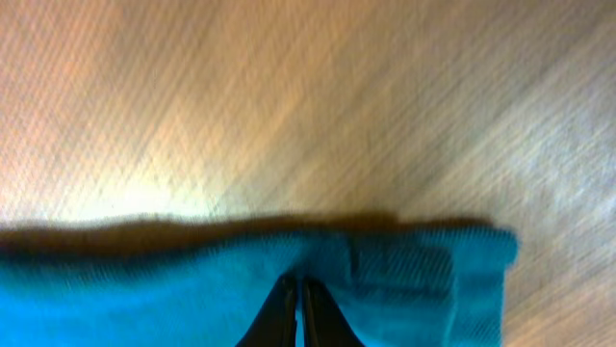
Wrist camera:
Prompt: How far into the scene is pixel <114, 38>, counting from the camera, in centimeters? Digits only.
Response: 8.5

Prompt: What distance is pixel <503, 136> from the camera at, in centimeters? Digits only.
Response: 8.0

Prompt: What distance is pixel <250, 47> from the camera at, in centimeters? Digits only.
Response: 8.2

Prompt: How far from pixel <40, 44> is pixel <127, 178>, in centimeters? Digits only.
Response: 4.4

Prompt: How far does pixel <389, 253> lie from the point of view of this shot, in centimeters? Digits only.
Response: 8.9

